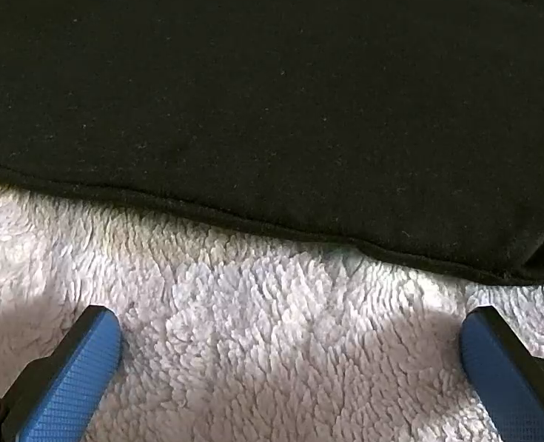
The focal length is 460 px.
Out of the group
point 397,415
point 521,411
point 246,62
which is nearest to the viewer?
point 521,411

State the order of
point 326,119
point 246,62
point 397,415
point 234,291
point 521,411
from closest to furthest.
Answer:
point 521,411 → point 397,415 → point 234,291 → point 326,119 → point 246,62

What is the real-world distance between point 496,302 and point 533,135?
0.222ft

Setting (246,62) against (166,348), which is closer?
(166,348)

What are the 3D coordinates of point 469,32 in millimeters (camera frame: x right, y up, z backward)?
(92, 86, -184)

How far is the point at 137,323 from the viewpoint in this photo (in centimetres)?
11.6

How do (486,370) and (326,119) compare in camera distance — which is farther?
(326,119)

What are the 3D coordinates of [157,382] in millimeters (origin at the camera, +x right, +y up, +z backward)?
(-28, -40, -105)

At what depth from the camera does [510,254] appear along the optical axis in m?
0.11

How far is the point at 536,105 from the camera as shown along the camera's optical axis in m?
0.15

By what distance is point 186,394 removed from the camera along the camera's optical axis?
0.338 ft

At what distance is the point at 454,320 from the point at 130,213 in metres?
0.10

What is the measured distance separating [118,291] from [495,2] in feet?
0.76

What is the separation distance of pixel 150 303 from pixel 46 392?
0.05 m

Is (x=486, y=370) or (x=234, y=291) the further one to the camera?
(x=234, y=291)

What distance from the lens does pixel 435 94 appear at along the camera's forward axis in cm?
15.6

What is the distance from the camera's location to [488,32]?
0.18 metres

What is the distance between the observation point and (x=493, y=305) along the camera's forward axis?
0.367 ft

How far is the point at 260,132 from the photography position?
0.15m

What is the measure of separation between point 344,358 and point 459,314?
33mm

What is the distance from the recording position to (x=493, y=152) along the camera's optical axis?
0.447ft

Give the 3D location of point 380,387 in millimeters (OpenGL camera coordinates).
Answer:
(25, -40, -101)

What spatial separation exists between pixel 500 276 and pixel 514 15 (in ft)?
0.54
